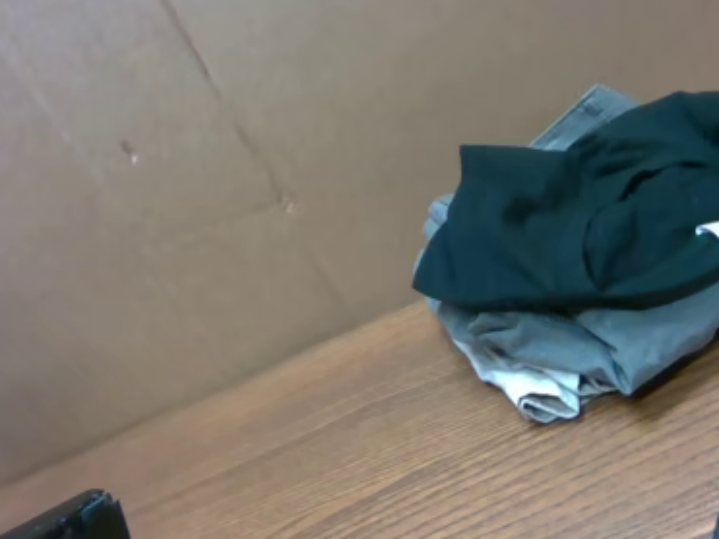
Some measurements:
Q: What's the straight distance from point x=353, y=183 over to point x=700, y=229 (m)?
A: 0.341
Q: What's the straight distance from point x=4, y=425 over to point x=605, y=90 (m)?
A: 0.702
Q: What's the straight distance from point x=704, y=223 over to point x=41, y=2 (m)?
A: 0.550
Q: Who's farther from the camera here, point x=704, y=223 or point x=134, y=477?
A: point x=134, y=477
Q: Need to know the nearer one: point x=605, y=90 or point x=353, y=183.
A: point x=605, y=90
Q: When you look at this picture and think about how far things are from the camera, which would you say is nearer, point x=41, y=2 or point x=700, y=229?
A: point x=700, y=229
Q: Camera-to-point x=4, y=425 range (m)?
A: 0.710
